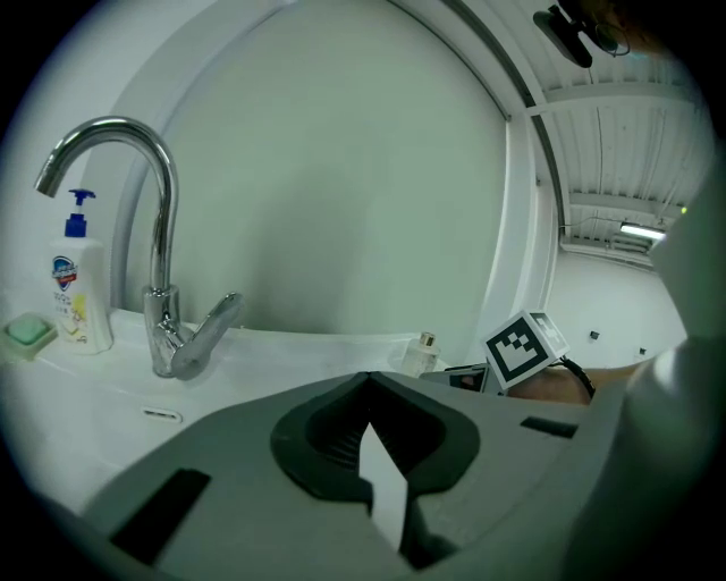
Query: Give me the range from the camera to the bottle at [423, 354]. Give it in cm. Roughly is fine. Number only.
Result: 31
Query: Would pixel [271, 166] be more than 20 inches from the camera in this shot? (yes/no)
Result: no
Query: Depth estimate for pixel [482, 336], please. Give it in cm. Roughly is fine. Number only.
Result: 99
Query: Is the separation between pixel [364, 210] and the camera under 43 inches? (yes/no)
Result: yes
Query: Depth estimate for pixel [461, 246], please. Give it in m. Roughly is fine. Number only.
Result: 0.72
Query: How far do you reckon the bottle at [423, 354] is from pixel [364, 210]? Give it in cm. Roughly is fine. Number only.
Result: 39
